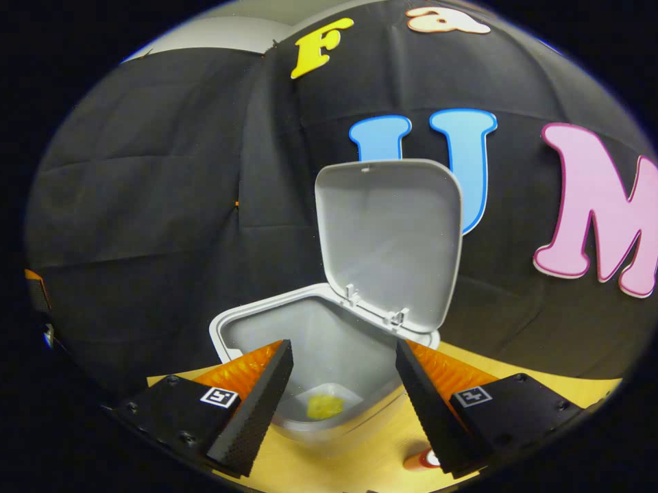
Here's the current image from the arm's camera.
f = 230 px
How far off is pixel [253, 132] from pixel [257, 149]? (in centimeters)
6.4 cm

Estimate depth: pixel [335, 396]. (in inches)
15.8 in

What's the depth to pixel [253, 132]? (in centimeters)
53.7 cm

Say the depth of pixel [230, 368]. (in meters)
0.099 m

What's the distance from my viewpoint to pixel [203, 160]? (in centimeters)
46.8 cm

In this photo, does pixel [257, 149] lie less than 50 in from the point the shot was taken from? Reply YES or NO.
YES

